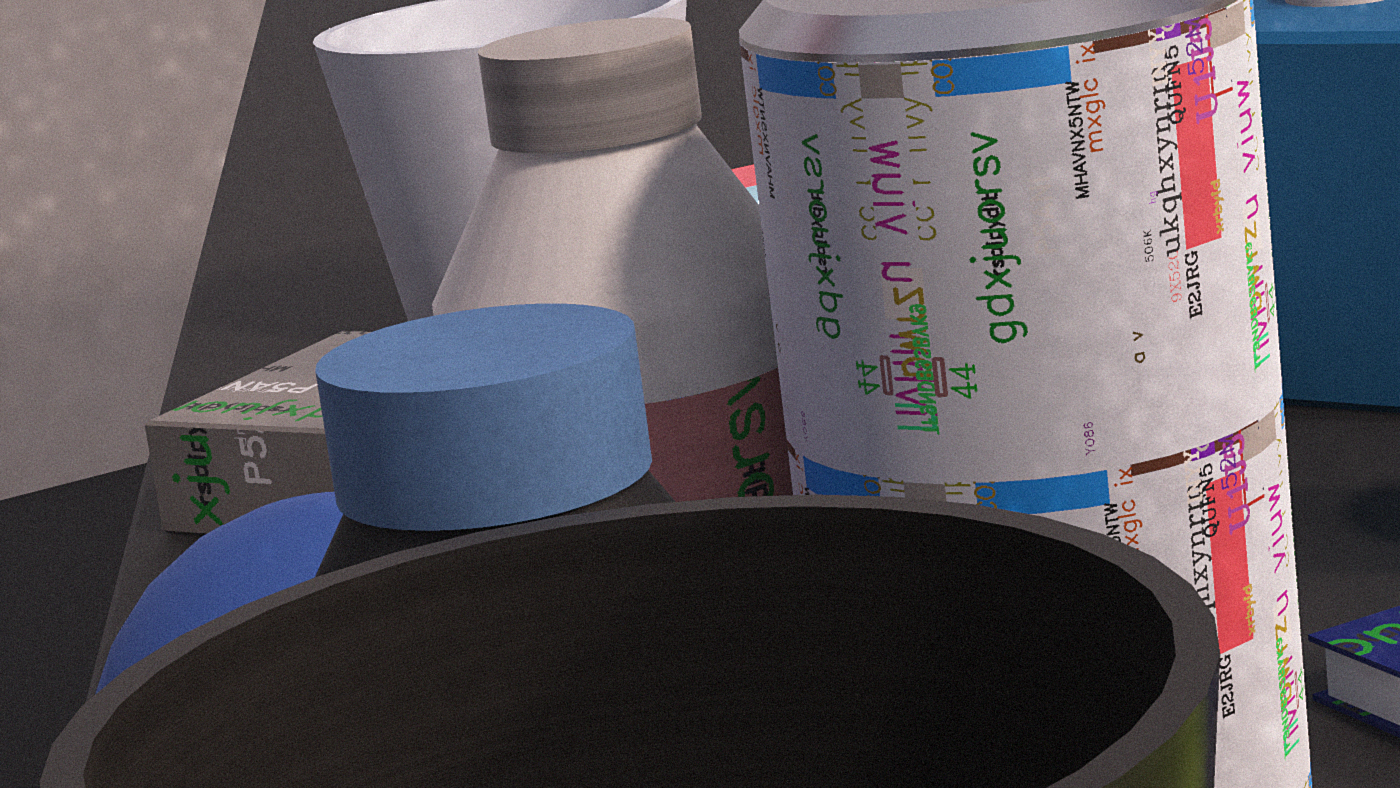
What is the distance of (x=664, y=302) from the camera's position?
0.430 metres

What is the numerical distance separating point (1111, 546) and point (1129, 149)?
151 mm

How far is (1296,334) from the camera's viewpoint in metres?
0.622

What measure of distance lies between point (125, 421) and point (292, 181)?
2.088m

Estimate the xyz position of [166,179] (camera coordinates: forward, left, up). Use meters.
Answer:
(3.010, 0.505, 0.203)

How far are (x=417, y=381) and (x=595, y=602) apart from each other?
0.111ft

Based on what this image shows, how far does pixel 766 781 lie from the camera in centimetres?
26.5

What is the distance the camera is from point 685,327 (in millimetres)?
430

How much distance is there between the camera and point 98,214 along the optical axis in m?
2.983

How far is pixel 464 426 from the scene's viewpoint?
283mm

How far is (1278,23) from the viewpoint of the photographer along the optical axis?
0.617m

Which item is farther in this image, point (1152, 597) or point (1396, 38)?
point (1396, 38)

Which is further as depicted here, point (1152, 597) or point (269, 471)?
point (269, 471)

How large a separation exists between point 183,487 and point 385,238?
0.134 metres

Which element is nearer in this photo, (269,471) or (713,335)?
(713,335)

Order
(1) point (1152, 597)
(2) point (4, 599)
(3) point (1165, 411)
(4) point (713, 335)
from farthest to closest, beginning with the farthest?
(2) point (4, 599), (4) point (713, 335), (3) point (1165, 411), (1) point (1152, 597)

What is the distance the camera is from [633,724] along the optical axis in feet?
0.869

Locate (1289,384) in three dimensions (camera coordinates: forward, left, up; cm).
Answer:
(62.6, -11.6, 0.2)

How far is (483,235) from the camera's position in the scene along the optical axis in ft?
1.447

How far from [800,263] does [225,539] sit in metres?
0.081

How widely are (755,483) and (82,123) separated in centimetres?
260.0

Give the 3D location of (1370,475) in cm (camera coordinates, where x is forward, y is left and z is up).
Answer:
(58.1, -12.3, -1.5)

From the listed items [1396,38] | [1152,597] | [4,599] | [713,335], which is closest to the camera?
[1152,597]
